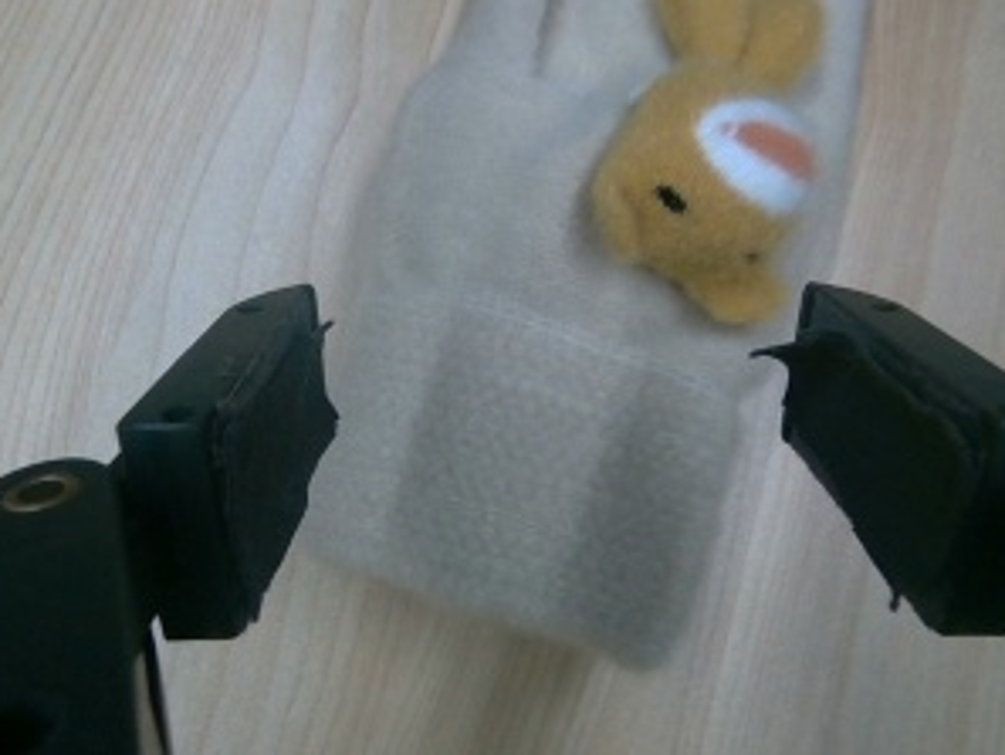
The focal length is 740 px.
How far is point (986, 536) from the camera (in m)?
0.07
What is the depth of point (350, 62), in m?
0.18
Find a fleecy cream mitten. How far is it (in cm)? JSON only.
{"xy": [539, 384], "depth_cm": 12.5}
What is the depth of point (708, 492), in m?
0.13
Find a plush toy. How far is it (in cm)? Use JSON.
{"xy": [705, 170], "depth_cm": 11.6}
